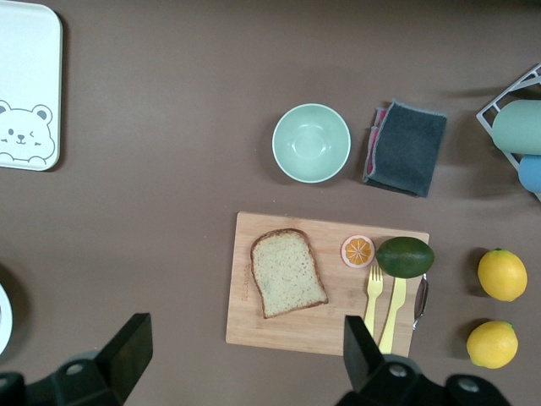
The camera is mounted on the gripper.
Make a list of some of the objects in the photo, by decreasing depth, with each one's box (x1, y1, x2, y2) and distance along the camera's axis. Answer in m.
- wooden cutting board: [226, 212, 429, 356], 0.585 m
- yellow knife: [379, 277, 407, 354], 0.572 m
- bread slice: [250, 228, 329, 319], 0.570 m
- yellow fork: [364, 266, 383, 336], 0.564 m
- orange slice: [341, 235, 375, 268], 0.561 m
- mint green bowl: [272, 103, 351, 183], 0.549 m
- white bear tray: [0, 0, 62, 171], 0.545 m
- dark blue cloth: [363, 101, 447, 197], 0.537 m
- yellow lemon: [467, 321, 518, 369], 0.536 m
- yellow lemon: [478, 249, 527, 302], 0.523 m
- green avocado: [375, 237, 434, 278], 0.510 m
- green cup: [492, 100, 541, 155], 0.473 m

